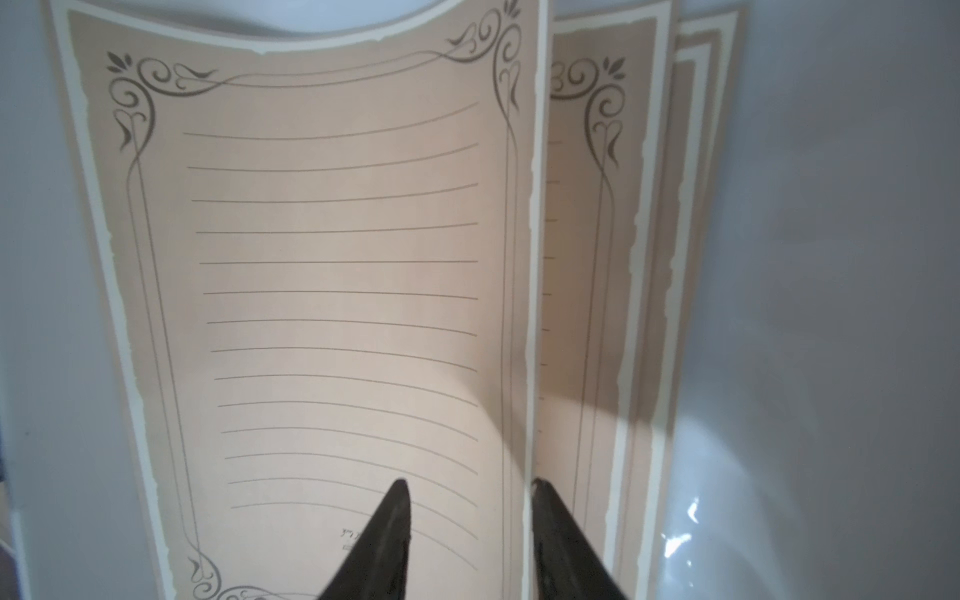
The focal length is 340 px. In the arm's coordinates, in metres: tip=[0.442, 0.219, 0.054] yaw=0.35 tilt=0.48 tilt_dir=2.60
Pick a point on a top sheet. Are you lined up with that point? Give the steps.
Top sheet: pixel (338, 261)
Where the gripper would land: (499, 437)
Gap right in the picture ~ -0.065 m
Gap up in the picture ~ 0.061 m
Picture right, in the arm's axes = (cos(yaw), sin(yaw)) = (cos(0.35), sin(0.35)) = (0.939, 0.343)
Picture up, in the arm's axes = (-sin(yaw), cos(yaw)) = (-0.343, 0.939)
Move = gap right * picture right + gap up * picture up = -0.065 * (0.939, 0.343) + 0.061 * (-0.343, 0.939) = (-0.082, 0.035) m
Target = tip + move = (0.442, 0.219) + (-0.082, 0.035) = (0.360, 0.254) m
Distance to move = sqrt((-0.082)**2 + 0.035**2) = 0.089 m
Lined up (within 0.02 m)? 0.089 >= 0.02, so no
